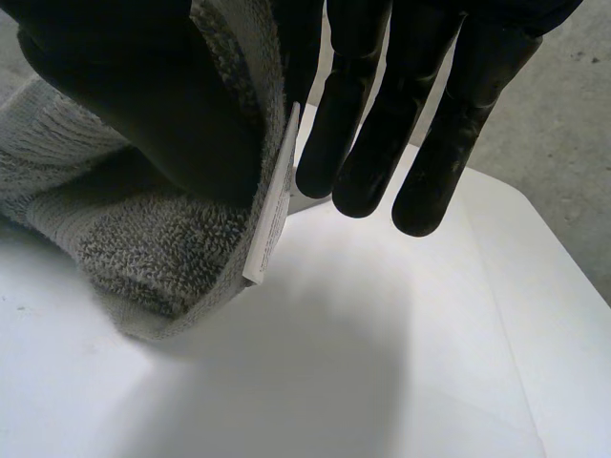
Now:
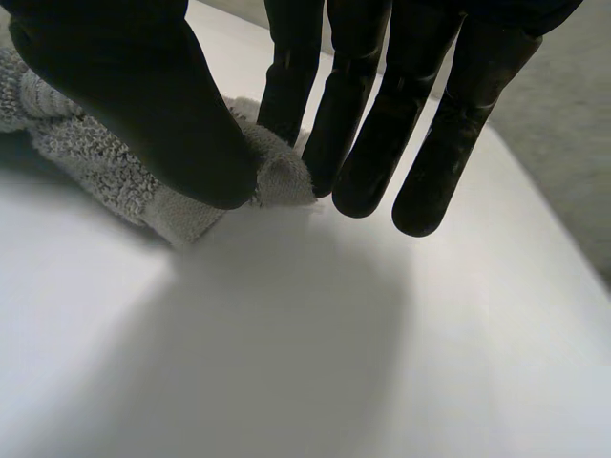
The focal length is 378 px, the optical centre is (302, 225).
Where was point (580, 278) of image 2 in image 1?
out of view
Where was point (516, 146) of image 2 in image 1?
[545, 209]
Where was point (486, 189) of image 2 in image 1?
[519, 258]
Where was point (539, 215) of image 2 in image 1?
[575, 285]
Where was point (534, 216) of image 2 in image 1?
[569, 286]
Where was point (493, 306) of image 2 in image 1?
[534, 383]
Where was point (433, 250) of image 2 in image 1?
[473, 324]
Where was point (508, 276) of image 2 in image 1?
[547, 351]
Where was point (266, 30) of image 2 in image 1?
hidden
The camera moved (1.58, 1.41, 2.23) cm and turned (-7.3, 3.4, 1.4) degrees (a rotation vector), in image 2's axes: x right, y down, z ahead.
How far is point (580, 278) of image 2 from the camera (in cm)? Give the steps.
Same point in image 1: out of view, so can't triangulate
Depth by eye ~ 27.7 cm
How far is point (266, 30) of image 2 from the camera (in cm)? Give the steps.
Same point in image 1: hidden, so can't triangulate
Depth by eye ~ 61.2 cm
